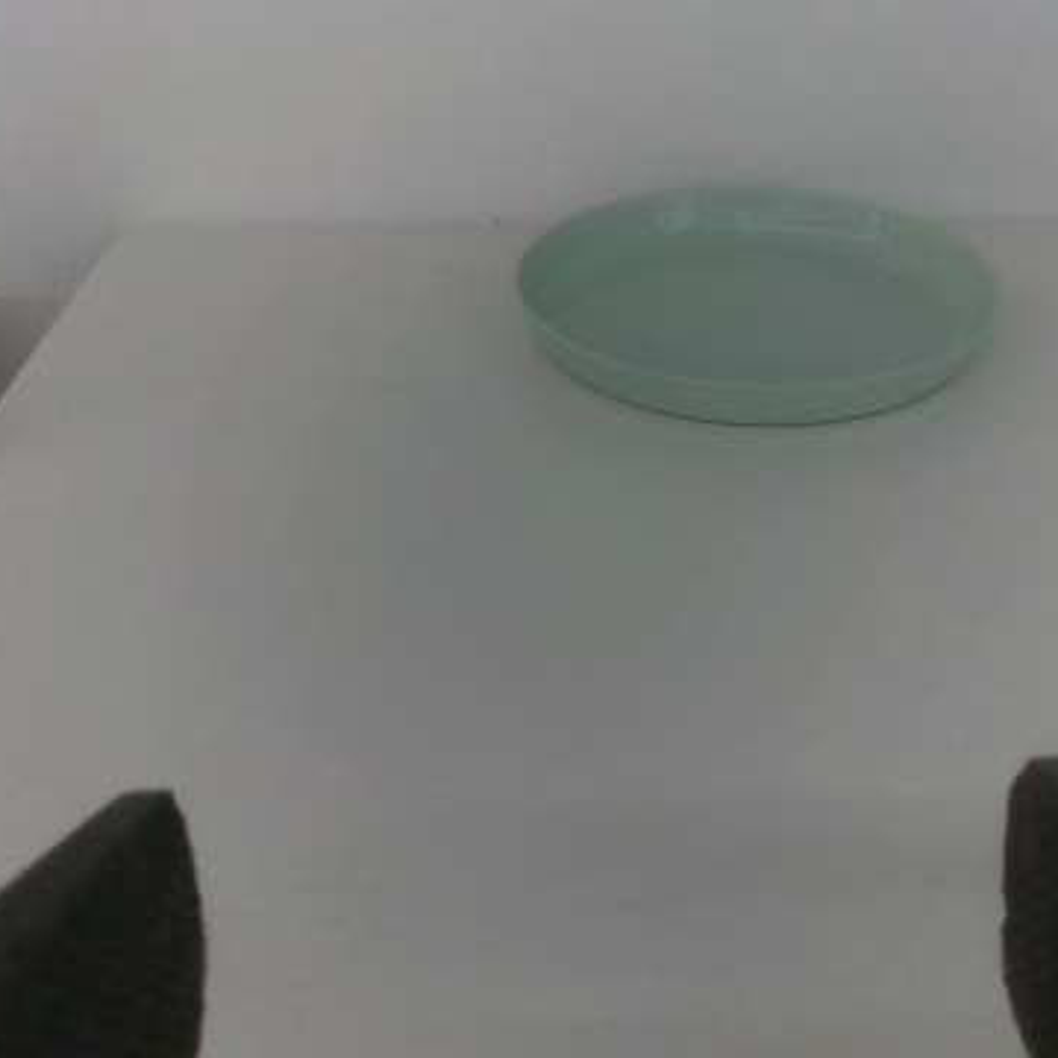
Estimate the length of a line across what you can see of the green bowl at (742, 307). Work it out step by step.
Real size ≈ 18.2 cm
Edge pixels: (520, 294), (989, 319)
Apparent size = √((989 − 520)² + (319 − 294)²) = 470 px
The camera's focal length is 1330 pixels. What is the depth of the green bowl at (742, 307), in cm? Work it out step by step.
Distance = focal length × real size ÷ apparent size = 1330 × 18.2 ÷ 470 = 51.5 cm
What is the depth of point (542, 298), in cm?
53.4
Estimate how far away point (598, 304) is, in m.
0.549
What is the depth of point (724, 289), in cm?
55.9
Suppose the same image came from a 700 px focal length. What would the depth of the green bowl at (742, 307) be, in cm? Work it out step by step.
Distance = focal length × real size ÷ apparent size = 700 × 18.2 ÷ 470 = 27.1 cm
